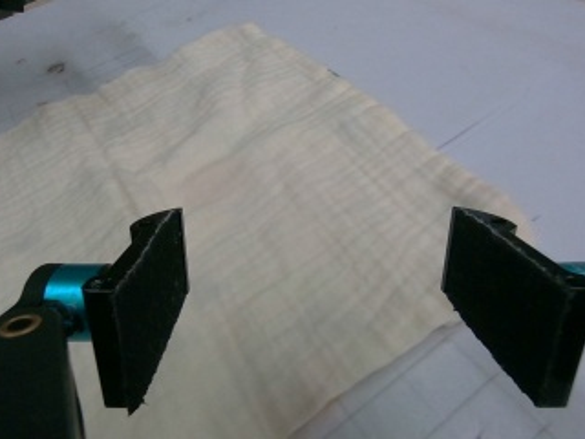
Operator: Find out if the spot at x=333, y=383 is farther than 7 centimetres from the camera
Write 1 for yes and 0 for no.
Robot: 1
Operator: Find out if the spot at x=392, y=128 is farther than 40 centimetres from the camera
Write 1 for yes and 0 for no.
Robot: 0
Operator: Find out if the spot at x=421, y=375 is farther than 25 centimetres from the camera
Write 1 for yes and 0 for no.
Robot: 0
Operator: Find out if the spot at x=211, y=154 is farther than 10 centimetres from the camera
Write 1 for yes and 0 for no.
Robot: 1
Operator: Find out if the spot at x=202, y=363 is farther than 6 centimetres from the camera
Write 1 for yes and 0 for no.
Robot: 1
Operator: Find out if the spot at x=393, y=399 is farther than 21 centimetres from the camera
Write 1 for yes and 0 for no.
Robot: 0
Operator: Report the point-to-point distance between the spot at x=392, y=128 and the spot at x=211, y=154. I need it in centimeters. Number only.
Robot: 11
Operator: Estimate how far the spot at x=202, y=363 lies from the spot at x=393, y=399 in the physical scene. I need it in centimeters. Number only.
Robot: 7
